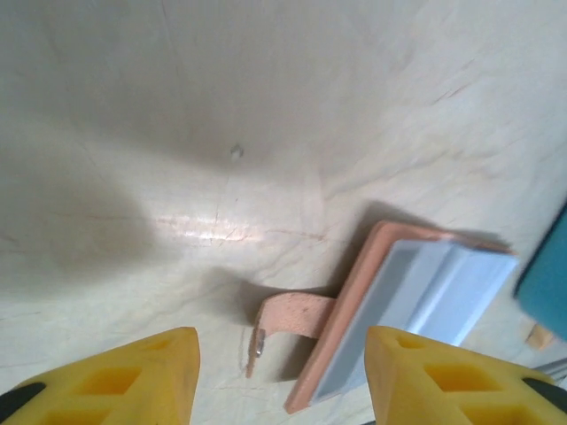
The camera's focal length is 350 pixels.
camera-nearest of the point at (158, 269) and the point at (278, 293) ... The point at (158, 269)
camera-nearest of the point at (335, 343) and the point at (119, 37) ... The point at (119, 37)
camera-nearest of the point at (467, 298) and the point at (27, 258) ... The point at (27, 258)
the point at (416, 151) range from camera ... 14.6 centimetres
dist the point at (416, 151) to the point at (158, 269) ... 11.2 centimetres
